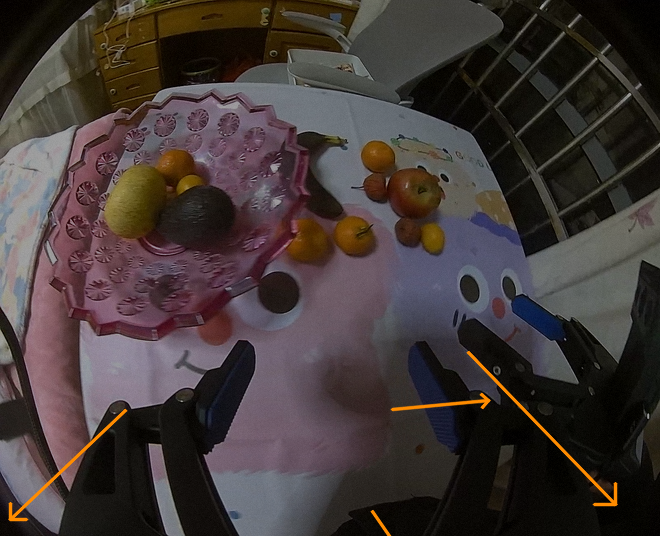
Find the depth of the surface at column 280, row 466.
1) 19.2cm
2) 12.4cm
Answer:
1
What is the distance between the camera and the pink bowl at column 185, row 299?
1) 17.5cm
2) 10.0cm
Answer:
1
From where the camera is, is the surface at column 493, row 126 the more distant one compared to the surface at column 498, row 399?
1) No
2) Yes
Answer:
2
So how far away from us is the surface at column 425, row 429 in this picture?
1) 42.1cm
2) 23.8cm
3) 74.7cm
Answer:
2
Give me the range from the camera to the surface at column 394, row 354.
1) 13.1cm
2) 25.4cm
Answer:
2
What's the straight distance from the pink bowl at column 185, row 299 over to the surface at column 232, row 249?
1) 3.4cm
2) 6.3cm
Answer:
2
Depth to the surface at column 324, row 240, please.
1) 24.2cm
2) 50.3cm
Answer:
1
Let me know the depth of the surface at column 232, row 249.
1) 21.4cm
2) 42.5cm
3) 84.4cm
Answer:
1
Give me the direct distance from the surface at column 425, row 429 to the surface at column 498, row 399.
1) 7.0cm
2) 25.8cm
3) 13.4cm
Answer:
3
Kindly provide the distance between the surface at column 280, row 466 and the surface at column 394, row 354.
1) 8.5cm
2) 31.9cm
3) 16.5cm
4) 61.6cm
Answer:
3
